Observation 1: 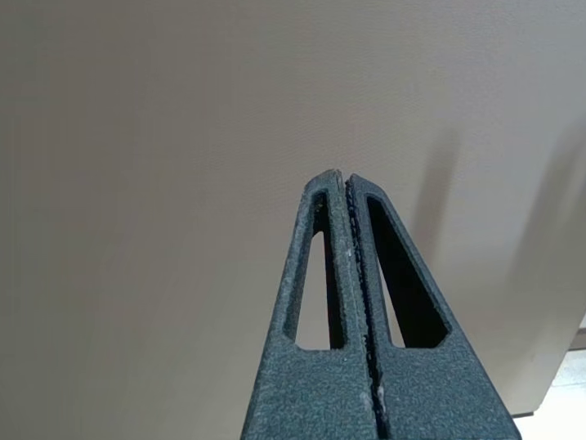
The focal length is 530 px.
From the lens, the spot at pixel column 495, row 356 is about 71.7cm away.
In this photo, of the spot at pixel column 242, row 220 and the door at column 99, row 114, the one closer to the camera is the door at column 99, row 114.
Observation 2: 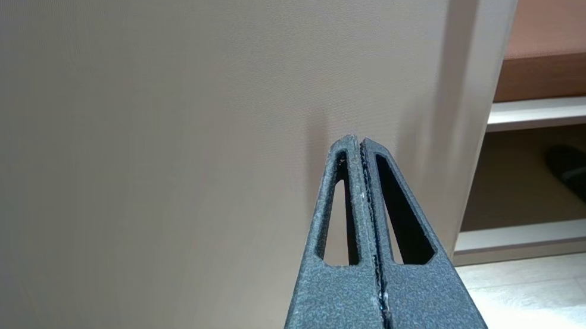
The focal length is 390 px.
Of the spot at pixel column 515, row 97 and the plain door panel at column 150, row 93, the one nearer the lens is the plain door panel at column 150, row 93.
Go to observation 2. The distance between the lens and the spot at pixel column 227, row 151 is 51.1cm.
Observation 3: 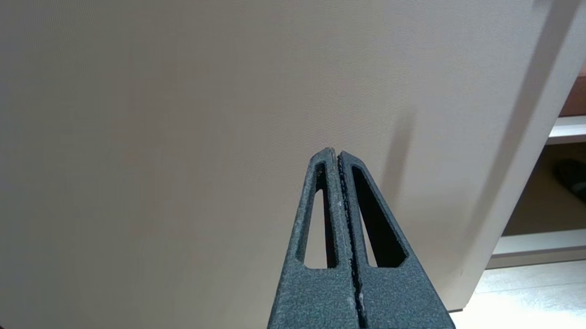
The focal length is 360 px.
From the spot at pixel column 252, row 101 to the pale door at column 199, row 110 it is 6.3cm.
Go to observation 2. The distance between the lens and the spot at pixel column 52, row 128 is 47.6cm.
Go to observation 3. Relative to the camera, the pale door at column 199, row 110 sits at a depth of 43.2cm.
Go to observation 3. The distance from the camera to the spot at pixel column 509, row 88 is 44.7cm.
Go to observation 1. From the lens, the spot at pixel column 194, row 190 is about 47.7cm away.
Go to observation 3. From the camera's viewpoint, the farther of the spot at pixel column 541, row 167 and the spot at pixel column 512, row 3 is the spot at pixel column 541, row 167.
